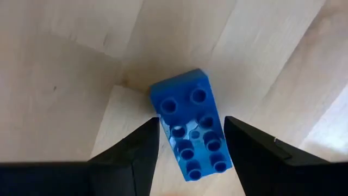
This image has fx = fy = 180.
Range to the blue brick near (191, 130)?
4.1 in.
